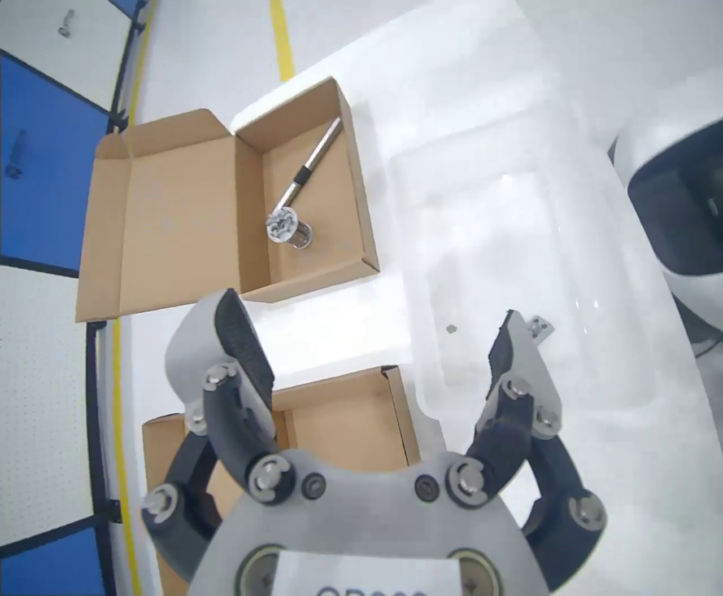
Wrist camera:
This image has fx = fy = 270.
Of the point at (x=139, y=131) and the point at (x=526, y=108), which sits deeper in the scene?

the point at (x=139, y=131)

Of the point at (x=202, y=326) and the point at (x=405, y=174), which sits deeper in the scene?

the point at (x=405, y=174)

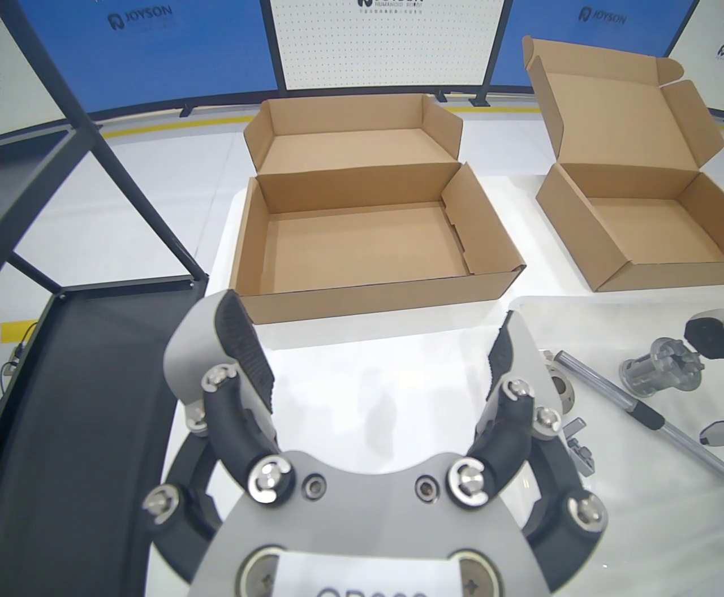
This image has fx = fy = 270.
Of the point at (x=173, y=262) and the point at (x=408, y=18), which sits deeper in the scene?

the point at (x=408, y=18)

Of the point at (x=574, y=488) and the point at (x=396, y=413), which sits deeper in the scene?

the point at (x=396, y=413)

